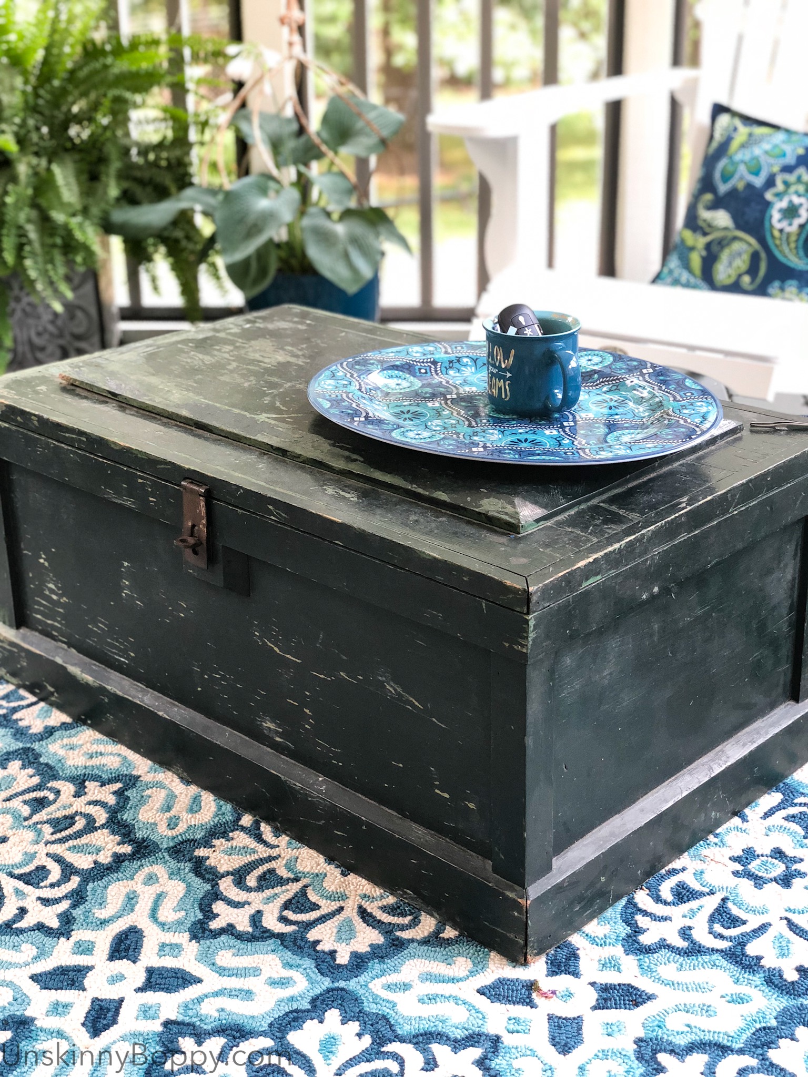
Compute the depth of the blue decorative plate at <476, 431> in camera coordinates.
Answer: 1.71 meters
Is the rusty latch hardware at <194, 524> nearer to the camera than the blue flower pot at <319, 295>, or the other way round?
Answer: the rusty latch hardware
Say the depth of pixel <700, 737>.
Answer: 1.78 meters
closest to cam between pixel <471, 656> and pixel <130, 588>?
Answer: pixel <471, 656>
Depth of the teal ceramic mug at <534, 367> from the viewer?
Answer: 1.71 meters
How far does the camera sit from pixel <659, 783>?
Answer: 1.75 meters
